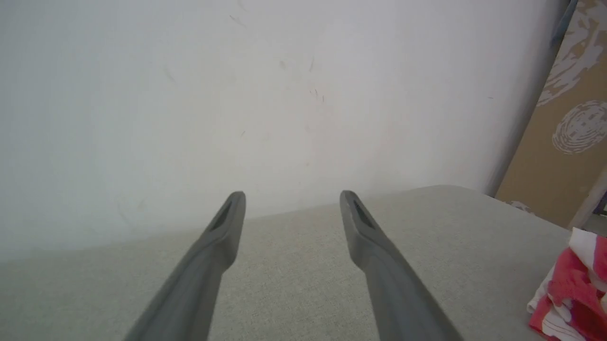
foreground pick, the surface at x=344, y=306 vs the surface at x=398, y=75: surface at x=344, y=306
z offset the surface at x=364, y=72 from the surface at x=223, y=78 (mm): 110
depth at the surface at x=142, y=255 (mm): 304
the surface at x=455, y=277 distance from viewpoint (mm): 275
the surface at x=209, y=116 depth from viewpoint (mm): 434
direct distance the surface at x=398, y=75–the surface at x=223, y=78 (mm): 412
